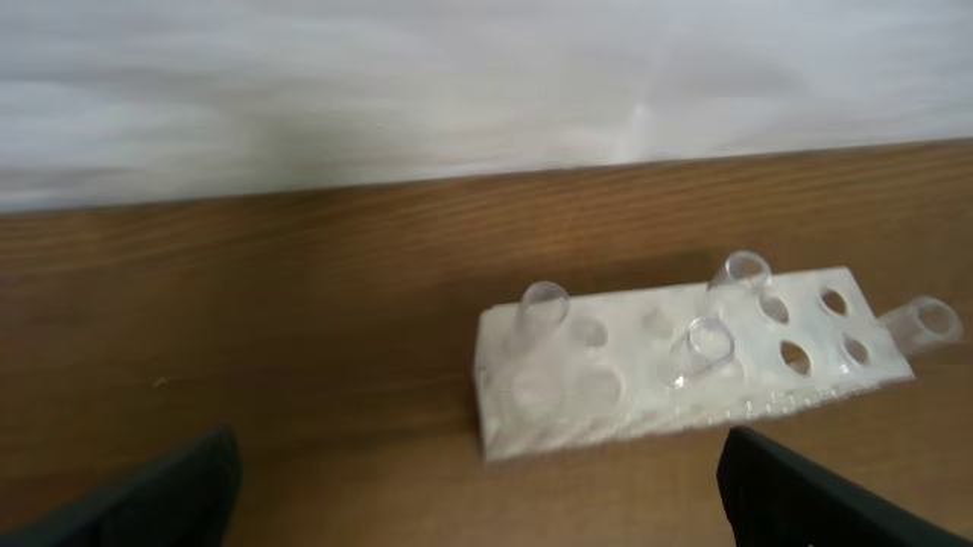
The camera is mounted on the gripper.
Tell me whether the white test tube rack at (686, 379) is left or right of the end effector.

right

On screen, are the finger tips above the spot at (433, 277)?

nope

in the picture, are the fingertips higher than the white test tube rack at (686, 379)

nope

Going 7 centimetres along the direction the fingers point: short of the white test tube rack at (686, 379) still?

yep

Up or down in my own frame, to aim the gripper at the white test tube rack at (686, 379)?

down

